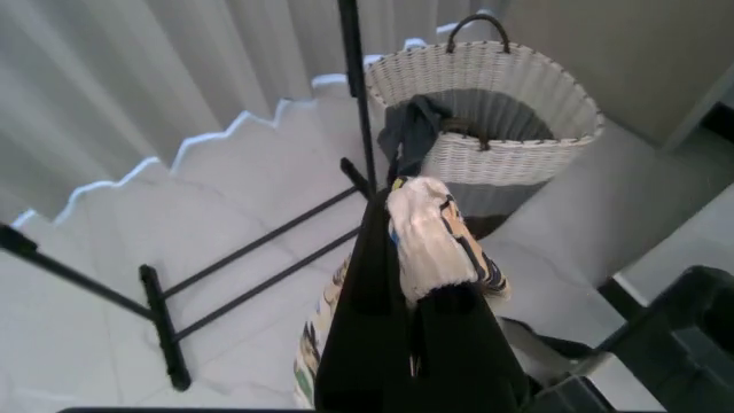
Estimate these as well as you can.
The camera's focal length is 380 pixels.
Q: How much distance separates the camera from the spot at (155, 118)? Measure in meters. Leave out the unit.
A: 1.252
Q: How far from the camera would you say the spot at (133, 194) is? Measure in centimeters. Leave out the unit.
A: 129.8
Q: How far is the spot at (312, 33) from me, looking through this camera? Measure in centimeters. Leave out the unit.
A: 132.1
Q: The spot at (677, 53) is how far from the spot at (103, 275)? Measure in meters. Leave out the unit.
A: 1.837
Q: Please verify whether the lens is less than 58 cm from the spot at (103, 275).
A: no
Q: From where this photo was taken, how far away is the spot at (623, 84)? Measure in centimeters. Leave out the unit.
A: 121.7
